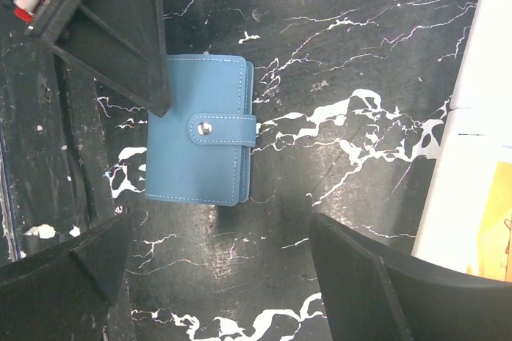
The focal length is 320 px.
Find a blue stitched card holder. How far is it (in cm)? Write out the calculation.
Position in the image: (203, 136)
Endpoints: (197, 202), (206, 55)
Size in the image = sqrt((206 - 197)^2 + (202 - 55)^2) = 147 px
Physical size: about 10.4 cm
Distance from the camera = focal length * physical size / size in the image = 320 * 10.4 / 147 = 22.6 cm
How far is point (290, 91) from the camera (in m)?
0.235
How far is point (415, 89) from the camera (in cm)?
21.9
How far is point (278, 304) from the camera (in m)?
0.237
